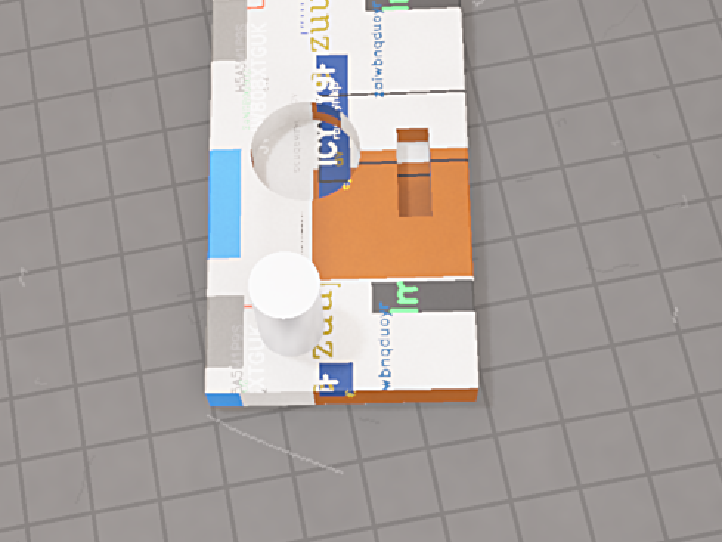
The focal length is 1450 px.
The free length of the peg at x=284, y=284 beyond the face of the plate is 2.5 centimeters.
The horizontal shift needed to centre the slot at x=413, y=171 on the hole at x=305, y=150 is 2.6 centimeters.
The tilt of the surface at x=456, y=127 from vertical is 88°.
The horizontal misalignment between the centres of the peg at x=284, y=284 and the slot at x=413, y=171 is 4.7 centimeters.
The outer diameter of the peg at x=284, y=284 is 1.5 centimeters.
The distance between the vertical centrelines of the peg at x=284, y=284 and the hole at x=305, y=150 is 4.4 centimeters.
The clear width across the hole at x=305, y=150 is 2.6 centimeters.
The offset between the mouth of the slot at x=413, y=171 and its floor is 0.7 centimeters.
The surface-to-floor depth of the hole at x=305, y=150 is 0.9 centimeters.
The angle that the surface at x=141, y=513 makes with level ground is 0°.
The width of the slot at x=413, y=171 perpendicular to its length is 0.8 centimeters.
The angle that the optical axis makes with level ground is 68°.
